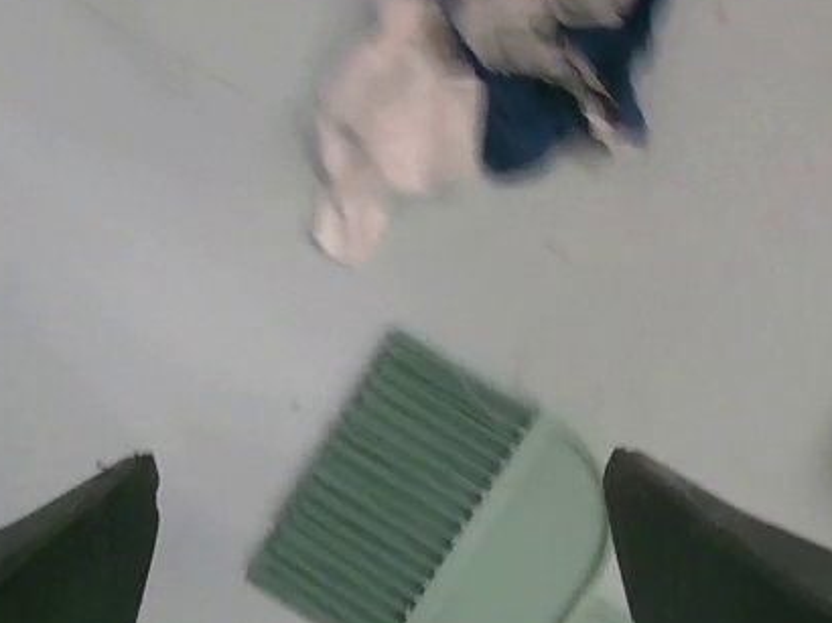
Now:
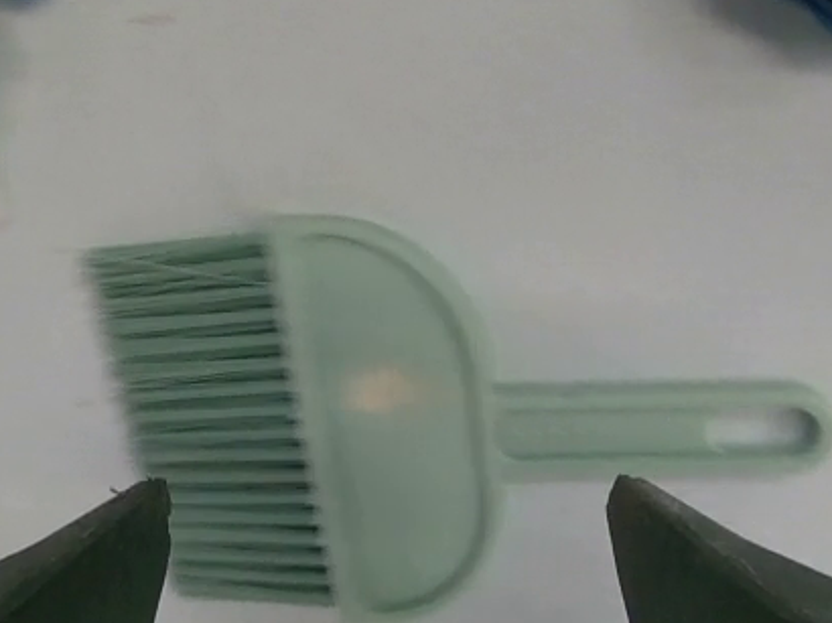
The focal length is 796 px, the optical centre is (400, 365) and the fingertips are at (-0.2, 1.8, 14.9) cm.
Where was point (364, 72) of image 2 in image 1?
[660, 375]
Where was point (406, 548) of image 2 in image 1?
out of view
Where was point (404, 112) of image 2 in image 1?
[667, 413]
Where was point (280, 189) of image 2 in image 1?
[553, 392]
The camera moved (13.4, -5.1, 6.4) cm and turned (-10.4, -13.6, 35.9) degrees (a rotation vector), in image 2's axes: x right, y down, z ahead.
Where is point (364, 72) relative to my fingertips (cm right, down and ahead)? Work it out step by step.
In image 1: (660, 375)
Lens distortion: small
Without the rotation = (660, 375) rotated by (10.4, 13.6, -35.9) degrees = (792, -11)
Shift in x = 792 - 364 = 428 px
Pixels from centre = 792 - 400 = 392 px
Depth = (focal length · move right - pixels from centre · move ahead) / shift = (796 · 13.4 - 392 · 6.4) / 428 = (10666.4 - 2508.8) / 428 = 8157.6 / 428 = 19.1 cm
Right of the camera = (x - centre x) · depth / focal length = (364 - 400) · 19.1 / 796 = -0.9 cm
Down from the camera = (y - centre y) · depth / focal length = (72 - 365) · 19.1 / 796 = -7.0 cm
Offset = (right, down, depth) - fingertips = (-0.9, -7.0, 19.1) - (-0.2, 1.8, 14.9) = (-0.7, -8.8, 4.2) cm
Is that point where the fingertips would close? no
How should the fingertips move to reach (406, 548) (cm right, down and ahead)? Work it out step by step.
In image 1: out of view, so can't triangulate
Depth ≈ 23.3 cm
Right of the camera = (x - centre x) · depth / focal length = (406 - 400) · 23.3 / 796 = 0.2 cm
Down from the camera = (y - centre y) · depth / focal length = (548 - 365) · 23.3 / 796 = 5.4 cm
Offset = (right, down, depth) - fingertips = (0.2, 5.4, 23.3) - (-0.2, 1.8, 14.9) = (0.4, 3.6, 8.4) cm
Is that point where the fingertips would close? no
